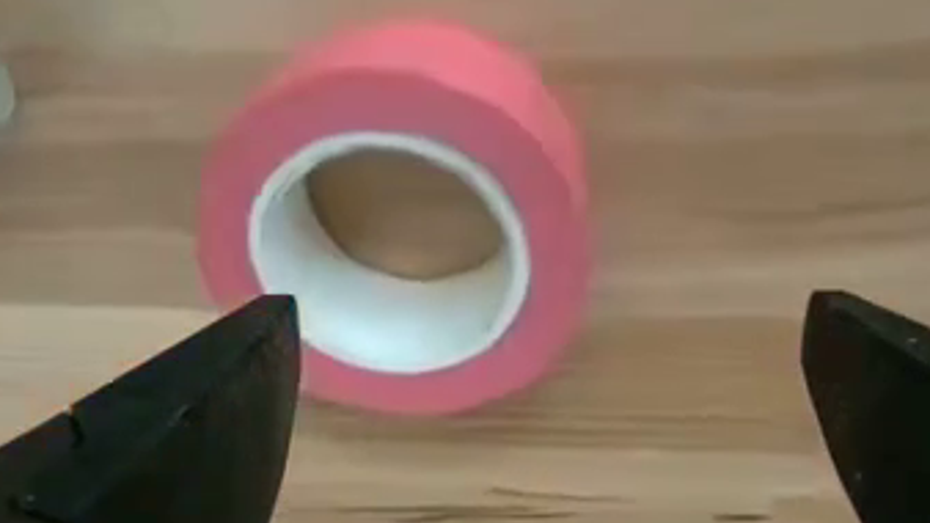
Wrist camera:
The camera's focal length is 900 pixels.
side offset the roll at x=425, y=348 = 0.022 m left.
the roll at x=425, y=348 height off gripper centerline, wrist view = 0.034 m down.
axial distance tip to the roll at x=425, y=348 = 0.049 m.
